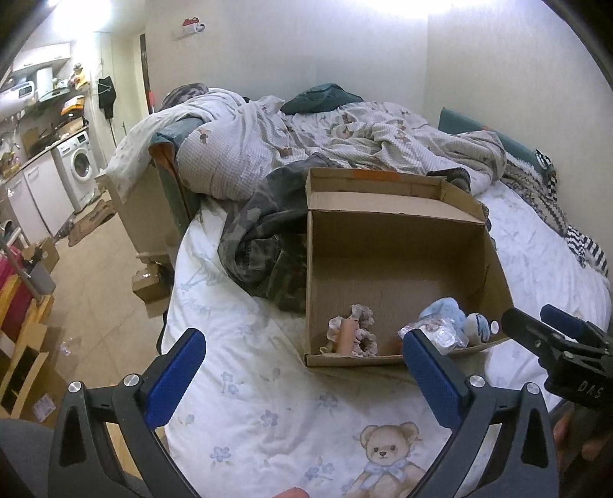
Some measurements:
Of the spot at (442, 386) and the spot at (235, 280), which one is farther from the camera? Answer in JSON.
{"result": "spot at (235, 280)"}

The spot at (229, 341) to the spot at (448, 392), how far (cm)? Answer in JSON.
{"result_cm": 29.1}

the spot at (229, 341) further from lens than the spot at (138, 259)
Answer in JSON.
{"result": false}

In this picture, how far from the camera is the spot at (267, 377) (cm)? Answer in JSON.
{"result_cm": 26.5}

